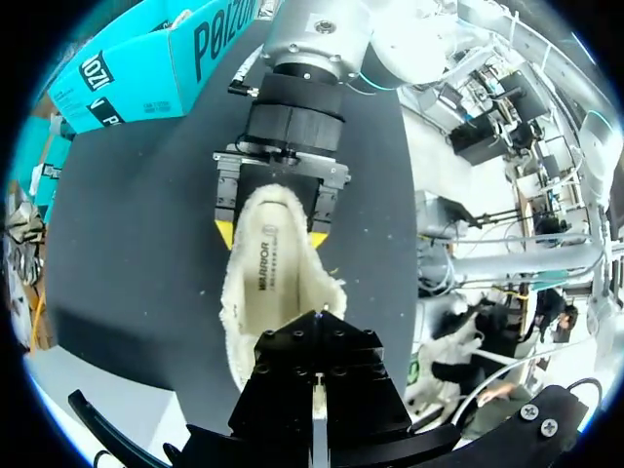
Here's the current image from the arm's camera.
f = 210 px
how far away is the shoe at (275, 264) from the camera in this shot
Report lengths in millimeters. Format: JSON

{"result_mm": 210}

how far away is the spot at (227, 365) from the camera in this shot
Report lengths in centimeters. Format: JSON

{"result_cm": 20.1}

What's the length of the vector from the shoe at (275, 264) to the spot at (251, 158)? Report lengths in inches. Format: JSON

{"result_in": 4.3}

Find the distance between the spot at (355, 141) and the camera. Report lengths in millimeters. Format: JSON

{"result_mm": 313}

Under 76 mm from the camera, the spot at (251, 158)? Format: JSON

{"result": false}

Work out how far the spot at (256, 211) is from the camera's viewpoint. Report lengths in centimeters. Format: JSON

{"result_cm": 20.7}

